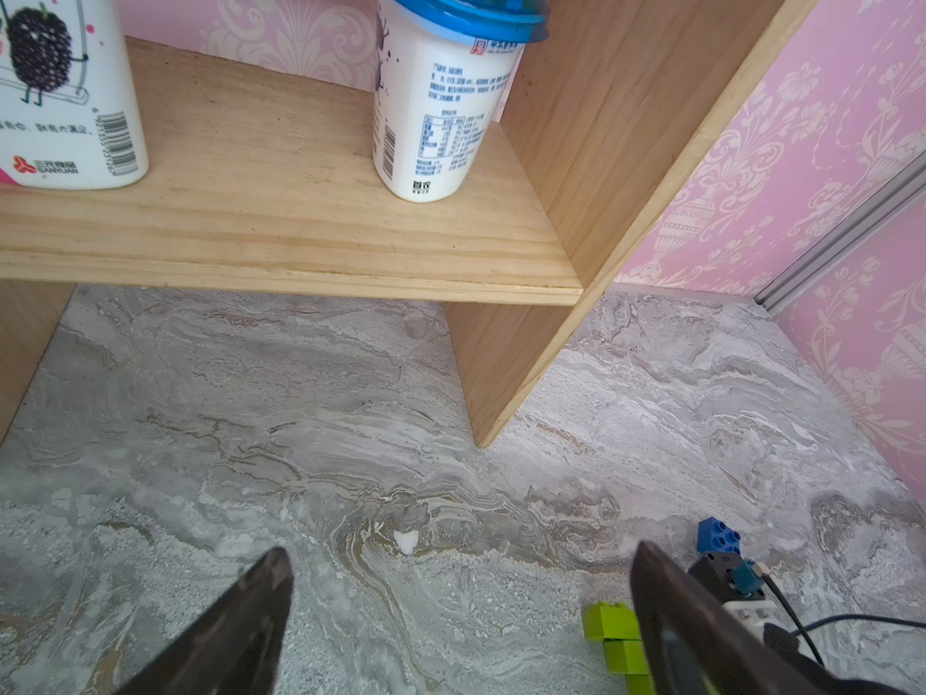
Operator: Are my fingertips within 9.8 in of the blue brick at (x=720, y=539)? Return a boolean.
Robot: false
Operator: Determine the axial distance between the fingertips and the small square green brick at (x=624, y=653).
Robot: around 4.1 in
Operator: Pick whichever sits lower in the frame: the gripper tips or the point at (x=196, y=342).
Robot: the gripper tips
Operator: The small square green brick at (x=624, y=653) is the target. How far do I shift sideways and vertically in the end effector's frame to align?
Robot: 4.9 in to the right, 9.8 in down
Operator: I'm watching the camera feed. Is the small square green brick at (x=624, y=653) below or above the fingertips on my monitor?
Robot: below
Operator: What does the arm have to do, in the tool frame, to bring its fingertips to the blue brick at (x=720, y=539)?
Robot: 10.3 in to the right, 10.2 in down, 8.1 in forward
